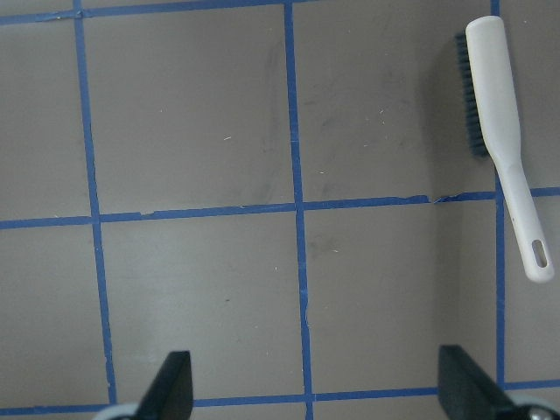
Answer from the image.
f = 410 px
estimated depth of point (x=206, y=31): 0.465 m
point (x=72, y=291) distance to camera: 0.494 m
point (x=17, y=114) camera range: 0.476 m
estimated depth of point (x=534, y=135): 0.471 m
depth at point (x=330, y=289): 0.491 m
